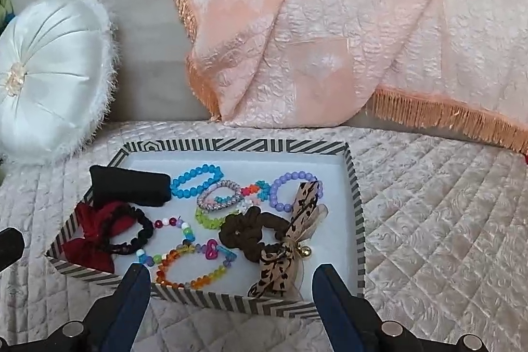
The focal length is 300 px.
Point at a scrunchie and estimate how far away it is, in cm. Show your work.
Pixel: (241, 230)
Edge pixels: (242, 251), (262, 212)
Apparent size = sqrt((262 - 242)^2 + (251 - 212)^2) = 44 px
Physical size: about 4.4 cm
Distance from the camera = focal length * physical size / apparent size = 300 * 4.4 / 44 = 30.0 cm
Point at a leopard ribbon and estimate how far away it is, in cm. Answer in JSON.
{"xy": [281, 265], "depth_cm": 25.3}
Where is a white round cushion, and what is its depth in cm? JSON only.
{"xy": [51, 70], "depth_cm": 44.3}
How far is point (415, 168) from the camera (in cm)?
35.9
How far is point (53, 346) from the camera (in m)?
0.07
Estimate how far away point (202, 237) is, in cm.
32.5
